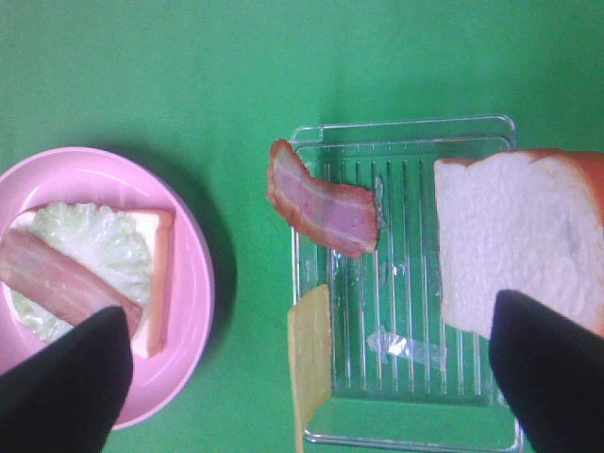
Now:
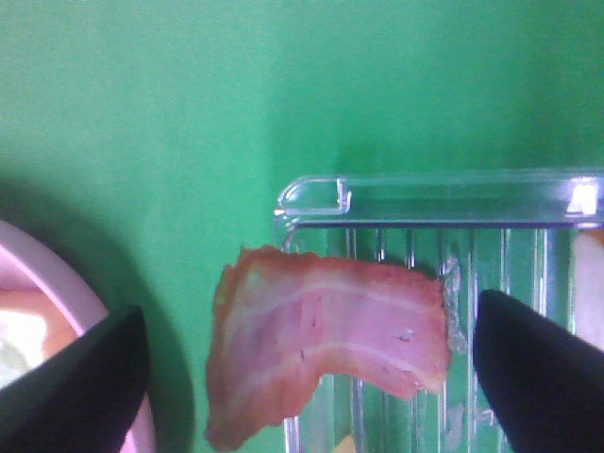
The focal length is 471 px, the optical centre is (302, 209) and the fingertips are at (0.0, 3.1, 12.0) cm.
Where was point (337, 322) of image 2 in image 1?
[319, 214]
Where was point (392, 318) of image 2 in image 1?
[348, 214]
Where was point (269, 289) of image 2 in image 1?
[289, 164]
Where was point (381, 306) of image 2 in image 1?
[342, 207]
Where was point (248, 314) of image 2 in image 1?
[280, 167]
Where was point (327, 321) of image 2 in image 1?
[314, 211]
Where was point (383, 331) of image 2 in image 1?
[343, 221]
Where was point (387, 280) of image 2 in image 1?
[345, 192]
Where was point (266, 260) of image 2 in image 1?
[287, 147]
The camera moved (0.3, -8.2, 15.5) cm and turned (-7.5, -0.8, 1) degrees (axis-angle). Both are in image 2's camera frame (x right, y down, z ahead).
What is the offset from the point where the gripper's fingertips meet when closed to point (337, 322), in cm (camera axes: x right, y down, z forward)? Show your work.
Match in image 1: (319, 214)
Lens distortion: small
Without the rotation = (319, 214) rotated by (7.5, 0.8, -1) degrees = (325, 152)
Parallax in y = 152 − 322 = -170 px
Pixels from centre = 152 − 209 = -57 px
Depth = (focal length × move down − pixels from centre × move ahead) / parallax = (471 × (-8.2) − (-57) × 15.5) / (-170) = (-3862.2 − (-883.5)) / (-170) = -2978.7 / (-170) = 17.5 cm
Right of the camera = (x − centre x) × depth / focal length = (337 − 302) × 17.5 / 471 = 1.3 cm
Down from the camera = (y − centre y) × depth / focal length = (322 − 209) × 17.5 / 471 = 4.2 cm
Offset = (right, down, depth) − fingertips = (1.3, 4.2, 17.5) − (0.0, 3.1, 12.0) = (1.3, 1.1, 5.5) cm
Would the fingertips close on that exact spot? no
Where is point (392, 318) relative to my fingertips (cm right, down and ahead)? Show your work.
Match in image 1: (348, 214)
Lens distortion: small
Without the rotation = (348, 214) rotated by (7.5, 0.8, -1) degrees = (355, 151)
Parallax in y = 151 − 318 = -167 px
Pixels from centre = 151 − 209 = -58 px
Depth = (focal length × move down − pixels from centre × move ahead) / parallax = (471 × (-8.2) − (-58) × 15.5) / (-167) = (-3862.2 − (-899)) / (-167) = -2963.2 / (-167) = 17.7 cm
Right of the camera = (x − centre x) × depth / focal length = (392 − 302) × 17.7 / 471 = 3.4 cm
Down from the camera = (y − centre y) × depth / focal length = (318 − 209) × 17.7 / 471 = 4.1 cm
Offset = (right, down, depth) − fingertips = (3.4, 4.1, 17.7) − (0.0, 3.1, 12.0) = (3.4, 1.0, 5.7) cm
Would the fingertips close on that exact spot? no
